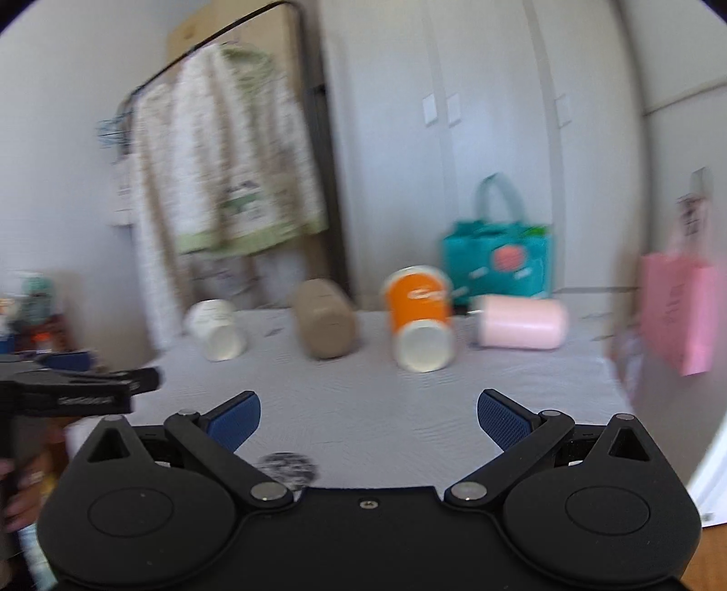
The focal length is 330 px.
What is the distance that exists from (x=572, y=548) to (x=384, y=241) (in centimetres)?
110.6

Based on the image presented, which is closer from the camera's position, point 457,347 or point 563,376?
point 563,376

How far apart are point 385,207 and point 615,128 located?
85.8cm

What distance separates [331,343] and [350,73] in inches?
37.81

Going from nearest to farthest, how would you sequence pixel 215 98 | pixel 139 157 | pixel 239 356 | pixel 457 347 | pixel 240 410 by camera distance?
pixel 240 410 < pixel 457 347 < pixel 239 356 < pixel 215 98 < pixel 139 157

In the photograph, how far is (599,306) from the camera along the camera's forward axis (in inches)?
39.47

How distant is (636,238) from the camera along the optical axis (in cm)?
87.6

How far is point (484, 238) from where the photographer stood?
0.824 m

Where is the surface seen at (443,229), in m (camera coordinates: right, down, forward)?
(0.247, -0.278, 1.043)

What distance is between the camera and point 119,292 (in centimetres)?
123.0

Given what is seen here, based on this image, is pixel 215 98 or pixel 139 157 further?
pixel 139 157

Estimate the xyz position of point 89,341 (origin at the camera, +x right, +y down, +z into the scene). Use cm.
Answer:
(-117.2, 10.6, 107.3)

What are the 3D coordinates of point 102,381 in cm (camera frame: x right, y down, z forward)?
(-15.5, 3.8, 15.2)

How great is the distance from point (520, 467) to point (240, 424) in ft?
0.291

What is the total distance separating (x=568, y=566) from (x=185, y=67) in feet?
3.398

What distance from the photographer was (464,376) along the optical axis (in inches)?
13.51

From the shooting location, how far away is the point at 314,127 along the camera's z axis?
1.153 metres

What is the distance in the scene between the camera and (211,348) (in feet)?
1.364

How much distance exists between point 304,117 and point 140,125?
586mm

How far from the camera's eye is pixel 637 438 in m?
0.062

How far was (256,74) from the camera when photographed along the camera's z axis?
0.795m

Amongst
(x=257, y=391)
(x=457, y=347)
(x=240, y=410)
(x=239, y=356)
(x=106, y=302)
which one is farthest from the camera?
(x=106, y=302)

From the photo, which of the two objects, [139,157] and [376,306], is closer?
[139,157]
